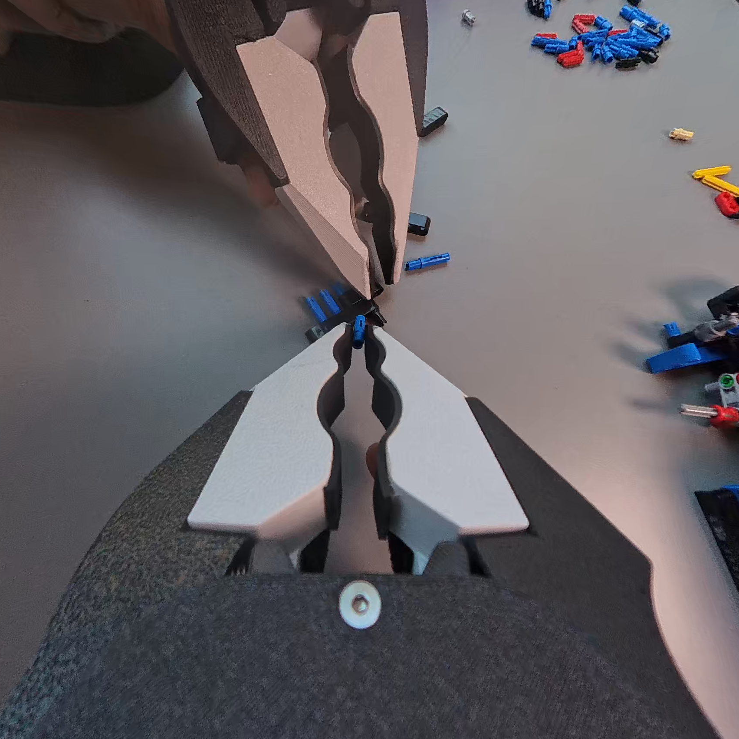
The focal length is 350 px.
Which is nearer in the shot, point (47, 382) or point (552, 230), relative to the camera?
point (47, 382)

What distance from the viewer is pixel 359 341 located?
0.437 feet

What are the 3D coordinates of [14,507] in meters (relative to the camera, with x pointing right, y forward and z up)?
(-0.148, 0.144, -0.057)

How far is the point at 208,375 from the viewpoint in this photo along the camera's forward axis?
16.7 centimetres

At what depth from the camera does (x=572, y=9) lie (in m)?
0.268

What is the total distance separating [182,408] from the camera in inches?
6.35

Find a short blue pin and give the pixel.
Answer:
(358, 331)

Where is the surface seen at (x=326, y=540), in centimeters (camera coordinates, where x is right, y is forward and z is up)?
(-1.8, 14.9, -7.2)

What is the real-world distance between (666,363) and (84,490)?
27.1 cm

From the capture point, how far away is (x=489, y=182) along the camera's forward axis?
21.3cm

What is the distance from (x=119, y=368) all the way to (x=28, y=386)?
40 millimetres

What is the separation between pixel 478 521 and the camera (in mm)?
66

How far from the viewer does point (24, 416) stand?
155 mm

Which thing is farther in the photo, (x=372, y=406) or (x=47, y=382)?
(x=47, y=382)

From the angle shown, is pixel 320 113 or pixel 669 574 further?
pixel 669 574

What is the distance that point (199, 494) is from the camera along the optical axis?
0.226 ft

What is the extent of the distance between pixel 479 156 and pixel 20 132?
279 mm

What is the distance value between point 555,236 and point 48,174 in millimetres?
294
